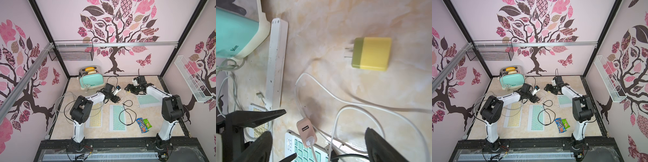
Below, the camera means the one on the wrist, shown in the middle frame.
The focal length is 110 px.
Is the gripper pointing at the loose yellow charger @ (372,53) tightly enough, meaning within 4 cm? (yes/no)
No.
